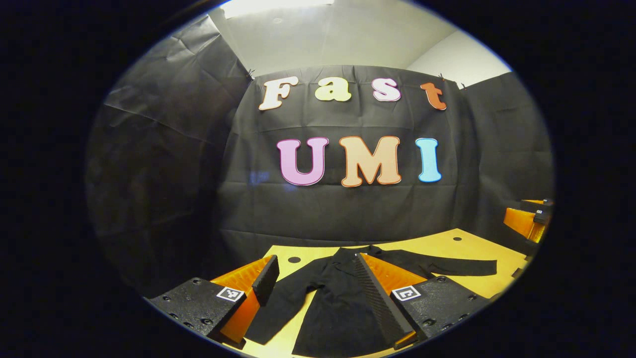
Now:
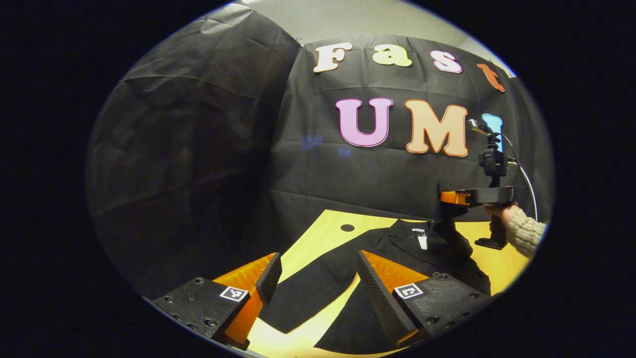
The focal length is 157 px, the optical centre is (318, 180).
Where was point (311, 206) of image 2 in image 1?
[259, 242]
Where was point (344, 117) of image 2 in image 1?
[284, 158]
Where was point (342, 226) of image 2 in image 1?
[289, 259]
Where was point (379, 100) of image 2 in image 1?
[316, 140]
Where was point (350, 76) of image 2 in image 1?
[291, 115]
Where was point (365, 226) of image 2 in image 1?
[310, 257]
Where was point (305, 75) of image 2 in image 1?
[251, 113]
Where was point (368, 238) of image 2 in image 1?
[314, 266]
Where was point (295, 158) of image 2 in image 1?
[241, 198]
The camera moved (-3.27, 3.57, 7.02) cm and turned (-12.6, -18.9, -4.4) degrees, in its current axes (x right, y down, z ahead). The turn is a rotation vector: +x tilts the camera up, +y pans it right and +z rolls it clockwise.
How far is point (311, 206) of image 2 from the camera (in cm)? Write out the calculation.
Match in image 1: (259, 242)
Lens distortion: too large to triangulate
Depth by eye ≈ 91.3 cm
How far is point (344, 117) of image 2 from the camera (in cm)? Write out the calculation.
Match in image 1: (284, 158)
Lens distortion: too large to triangulate
Depth by eye ≈ 76.7 cm
